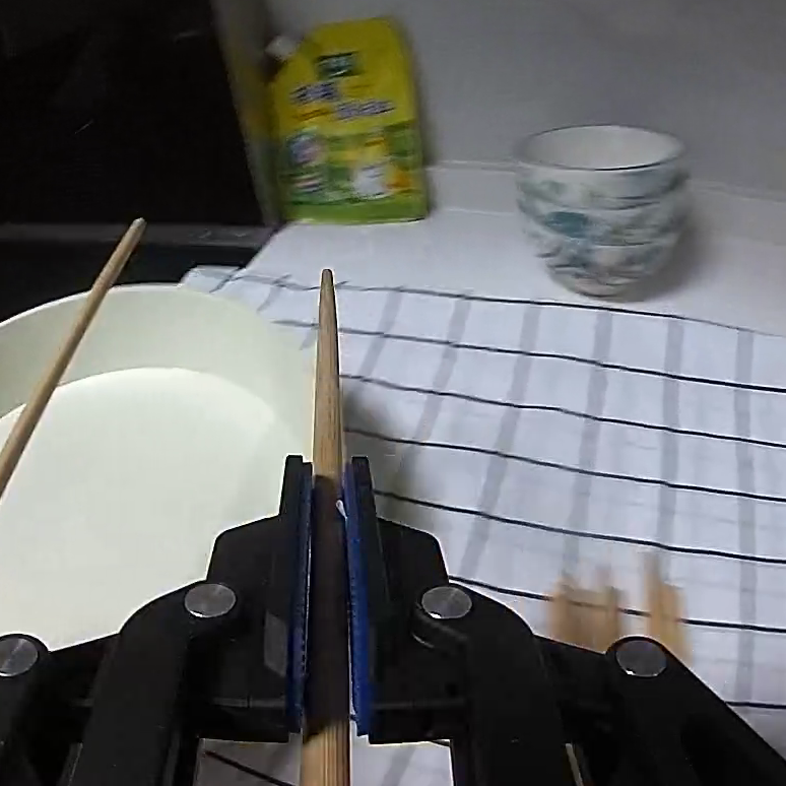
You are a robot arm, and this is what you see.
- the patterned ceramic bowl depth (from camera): 0.35 m.
